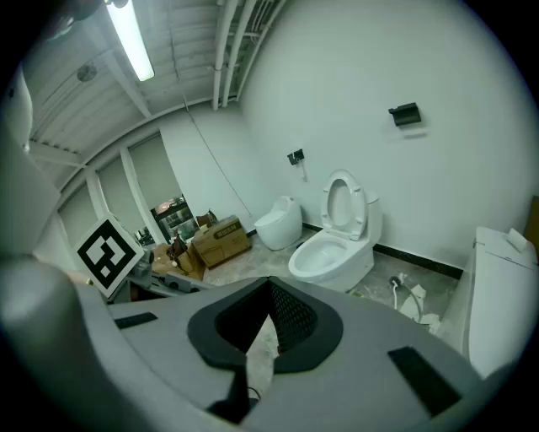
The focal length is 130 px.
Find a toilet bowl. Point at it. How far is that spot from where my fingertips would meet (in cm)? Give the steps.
Where the fingertips would meet: pixel (261, 276), depth ≈ 10.7 cm
Toilet bowl: pixel (280, 227), depth ≈ 156.7 cm
Ahead = object depth - fingertip depth = 156.7 - 10.7 = 146.0 cm
Right of the fingertips ≈ 13.8 cm
Down from the fingertips ≈ 8.1 cm
Total distance = √(ahead² + right² + down²) = √(146.0² + 13.8² + 8.1²) = 146.9 cm
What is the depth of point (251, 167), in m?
2.348
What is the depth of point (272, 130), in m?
1.605
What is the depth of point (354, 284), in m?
0.812
